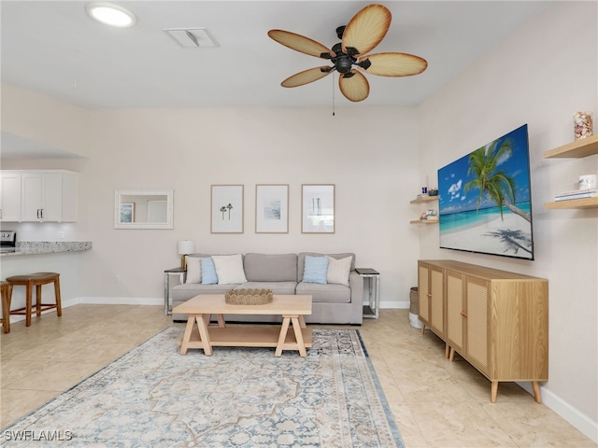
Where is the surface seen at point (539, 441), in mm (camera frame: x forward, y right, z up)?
(1840, 1392, -1262)

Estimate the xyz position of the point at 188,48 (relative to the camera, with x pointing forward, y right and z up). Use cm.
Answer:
(320, -111, 177)

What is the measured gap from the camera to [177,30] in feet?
9.45

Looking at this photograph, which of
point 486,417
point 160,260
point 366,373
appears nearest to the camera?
point 486,417

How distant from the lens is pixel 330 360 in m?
2.93

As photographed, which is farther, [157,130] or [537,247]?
[157,130]

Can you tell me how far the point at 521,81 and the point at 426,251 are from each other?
2536mm

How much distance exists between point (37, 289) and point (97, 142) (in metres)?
2.38

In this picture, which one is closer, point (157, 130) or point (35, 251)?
point (35, 251)

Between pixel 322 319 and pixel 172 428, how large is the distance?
2.33 metres

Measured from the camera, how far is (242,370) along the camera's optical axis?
274 centimetres

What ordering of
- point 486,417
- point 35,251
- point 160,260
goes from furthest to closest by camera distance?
point 160,260
point 35,251
point 486,417

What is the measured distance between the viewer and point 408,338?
356 cm

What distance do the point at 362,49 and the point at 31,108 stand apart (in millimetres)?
4443

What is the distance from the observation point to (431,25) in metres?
2.79

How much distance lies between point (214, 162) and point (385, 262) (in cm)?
310

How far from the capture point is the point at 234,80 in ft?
13.0

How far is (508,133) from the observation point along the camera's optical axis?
263cm

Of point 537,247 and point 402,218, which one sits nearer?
point 537,247

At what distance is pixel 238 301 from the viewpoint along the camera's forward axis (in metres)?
3.15

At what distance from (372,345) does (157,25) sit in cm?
370

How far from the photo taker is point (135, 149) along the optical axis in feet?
16.8

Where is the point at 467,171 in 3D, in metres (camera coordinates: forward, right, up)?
(3.13, 1.66, 0.52)
